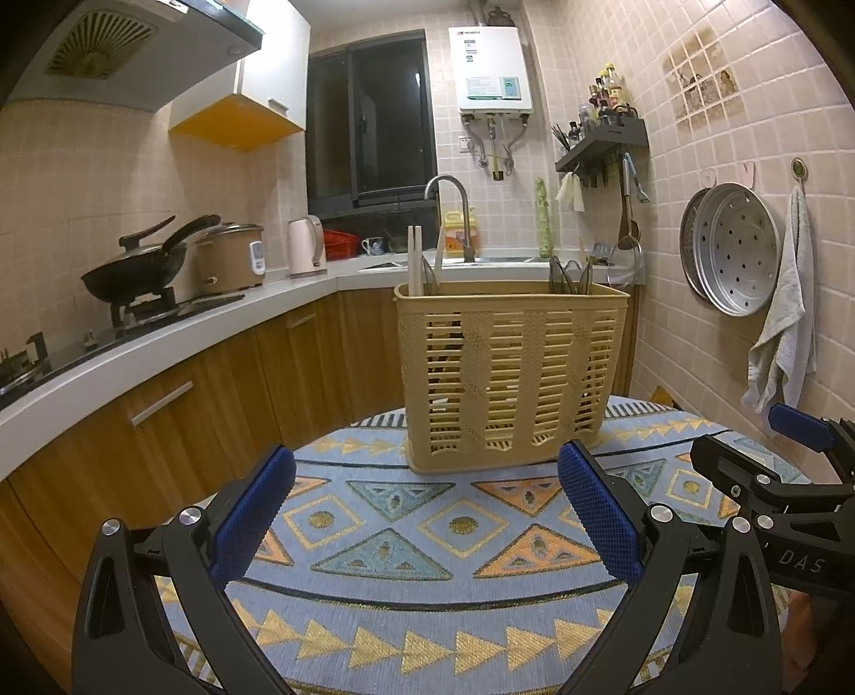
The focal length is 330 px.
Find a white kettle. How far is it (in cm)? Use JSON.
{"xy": [307, 254], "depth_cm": 118.1}
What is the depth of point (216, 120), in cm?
80.1
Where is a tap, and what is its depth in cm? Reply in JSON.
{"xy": [443, 177], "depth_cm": 120.1}
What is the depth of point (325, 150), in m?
1.498
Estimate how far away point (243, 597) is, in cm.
13.8
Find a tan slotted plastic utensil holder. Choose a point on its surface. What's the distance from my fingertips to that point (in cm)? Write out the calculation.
Where the fingertips would meet: at (427, 440), depth ≈ 13.1 cm
Tan slotted plastic utensil holder: at (508, 368), depth ≈ 23.6 cm
Ahead = object depth − fingertip depth = 23.6 − 13.1 = 10.5 cm
Right of the fingertips ≈ 5.9 cm
Down from the fingertips ≈ -2.5 cm
Distance = √(ahead² + right² + down²) = √(10.5² + 5.9² + (-2.5)²) = 12.3 cm
